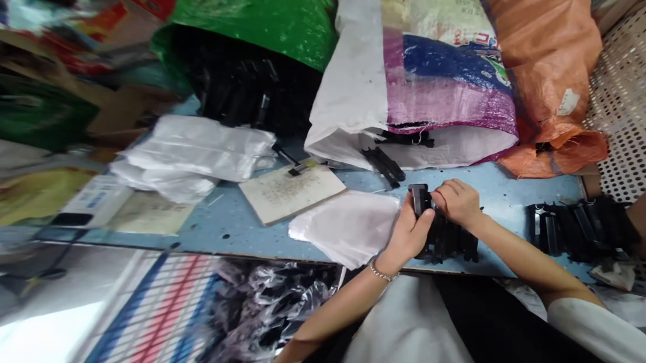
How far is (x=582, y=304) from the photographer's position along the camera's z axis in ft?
0.361

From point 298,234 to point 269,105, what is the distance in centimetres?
42.1

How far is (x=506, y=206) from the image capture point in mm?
327

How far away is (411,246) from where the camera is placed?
254 millimetres

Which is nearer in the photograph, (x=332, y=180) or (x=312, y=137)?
(x=312, y=137)

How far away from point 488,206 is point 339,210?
0.375 meters

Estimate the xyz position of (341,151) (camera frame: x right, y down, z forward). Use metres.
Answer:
(0.043, -0.101, 0.506)

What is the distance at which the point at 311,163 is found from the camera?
0.538 meters

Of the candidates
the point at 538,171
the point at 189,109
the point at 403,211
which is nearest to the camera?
the point at 403,211

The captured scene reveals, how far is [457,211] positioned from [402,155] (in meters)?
0.302

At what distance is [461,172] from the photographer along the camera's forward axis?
412 mm

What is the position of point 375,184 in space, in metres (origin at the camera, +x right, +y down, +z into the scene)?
(0.123, 0.008, 0.486)

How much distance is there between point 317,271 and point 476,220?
73.6 centimetres

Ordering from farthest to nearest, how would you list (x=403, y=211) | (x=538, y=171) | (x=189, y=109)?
(x=189, y=109) > (x=538, y=171) > (x=403, y=211)

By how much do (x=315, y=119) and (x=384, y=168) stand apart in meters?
0.199

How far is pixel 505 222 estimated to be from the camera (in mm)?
312

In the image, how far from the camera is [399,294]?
0.321 metres

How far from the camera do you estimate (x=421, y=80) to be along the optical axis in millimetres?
315

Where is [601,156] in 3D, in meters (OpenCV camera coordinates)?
(0.720, -0.104, 0.232)

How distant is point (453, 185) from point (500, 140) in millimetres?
271

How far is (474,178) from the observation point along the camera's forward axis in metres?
0.393

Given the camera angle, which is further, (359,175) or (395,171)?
(359,175)
